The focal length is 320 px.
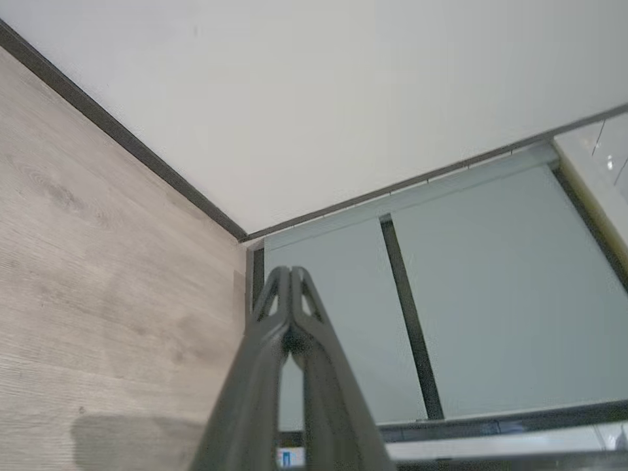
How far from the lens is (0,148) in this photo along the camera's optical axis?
441 mm

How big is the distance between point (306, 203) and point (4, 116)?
679mm

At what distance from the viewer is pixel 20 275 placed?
42.9 cm

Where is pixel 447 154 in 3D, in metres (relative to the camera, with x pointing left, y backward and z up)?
(-0.325, -0.800, 0.200)

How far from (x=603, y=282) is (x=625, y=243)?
0.089 m

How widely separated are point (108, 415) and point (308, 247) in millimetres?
615

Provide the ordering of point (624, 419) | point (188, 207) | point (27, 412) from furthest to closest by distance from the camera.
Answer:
point (188, 207), point (624, 419), point (27, 412)

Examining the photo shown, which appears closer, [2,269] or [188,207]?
[2,269]

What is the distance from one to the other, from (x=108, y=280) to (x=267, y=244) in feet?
1.729

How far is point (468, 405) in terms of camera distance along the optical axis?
2.014 feet

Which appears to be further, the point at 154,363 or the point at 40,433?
the point at 154,363

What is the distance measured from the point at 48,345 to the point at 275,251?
0.637 m

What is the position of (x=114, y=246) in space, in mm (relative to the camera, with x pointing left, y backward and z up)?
(389, -593, -22)

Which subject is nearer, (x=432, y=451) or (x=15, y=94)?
(x=15, y=94)

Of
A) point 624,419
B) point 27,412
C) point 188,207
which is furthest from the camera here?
point 188,207

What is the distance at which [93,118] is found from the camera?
2.019 ft

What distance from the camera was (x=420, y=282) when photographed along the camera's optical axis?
75.6cm

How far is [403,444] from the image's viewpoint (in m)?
0.636

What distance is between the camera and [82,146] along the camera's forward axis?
57.6 cm

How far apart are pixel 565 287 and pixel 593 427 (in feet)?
0.779

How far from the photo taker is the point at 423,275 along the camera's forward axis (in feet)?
2.499

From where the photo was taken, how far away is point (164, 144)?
2.414 ft

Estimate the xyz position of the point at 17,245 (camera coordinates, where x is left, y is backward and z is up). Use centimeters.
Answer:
(44.0, -43.2, -1.6)
